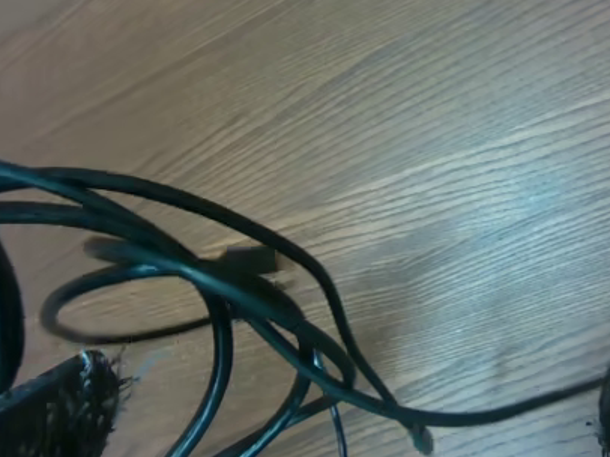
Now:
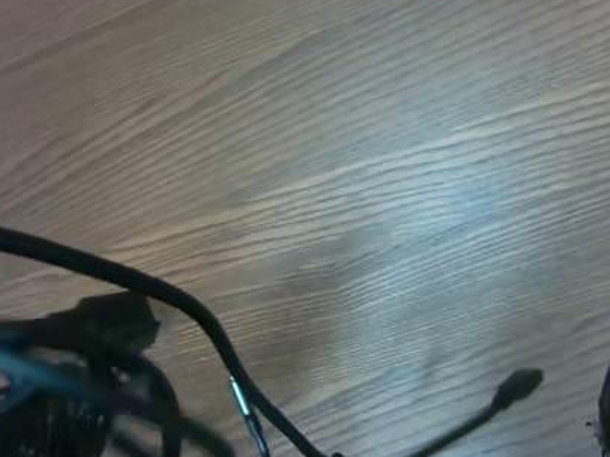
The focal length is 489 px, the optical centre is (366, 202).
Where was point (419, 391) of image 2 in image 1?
[490, 382]
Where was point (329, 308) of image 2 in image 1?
[400, 301]
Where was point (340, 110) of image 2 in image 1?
[406, 116]
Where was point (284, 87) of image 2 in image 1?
[354, 98]
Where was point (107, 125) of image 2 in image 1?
[199, 140]
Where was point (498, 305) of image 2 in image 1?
[566, 297]
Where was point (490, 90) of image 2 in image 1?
[551, 89]
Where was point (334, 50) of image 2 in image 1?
[399, 61]
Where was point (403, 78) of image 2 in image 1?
[465, 83]
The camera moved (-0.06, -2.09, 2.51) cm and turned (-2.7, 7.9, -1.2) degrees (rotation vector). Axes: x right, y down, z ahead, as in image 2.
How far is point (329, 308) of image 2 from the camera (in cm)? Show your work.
Match in image 1: (400, 301)
Lens distortion: small
Corrected for the turn = (400, 301) rotated by (2.7, -7.9, 1.2) degrees = (331, 277)
Disparity in y = 277 - 308 = -31 px
Pixels from centre = 277 - 202 = 75 px
Depth = (focal length * move down - pixels from centre * move ahead) / disparity = (489 * (-2.09) - 75 * 2.51) / (-31) = (-1022.01 - 188.25) / (-31) = -1210.26 / (-31) = 39.0 cm
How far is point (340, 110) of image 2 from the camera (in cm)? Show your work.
Match in image 1: (406, 116)
Lens distortion: small
Corrected for the turn = (406, 116) rotated by (2.7, -7.9, 1.2) degrees = (341, 92)
Disparity in y = 92 - 110 = -18 px
Pixels from centre = 92 - 202 = -110 px
Depth = (focal length * move down - pixels from centre * move ahead) / disparity = (489 * (-2.09) - (-110) * 2.51) / (-18) = (-1022.01 - (-276.1)) / (-18) = -745.91 / (-18) = 41.4 cm
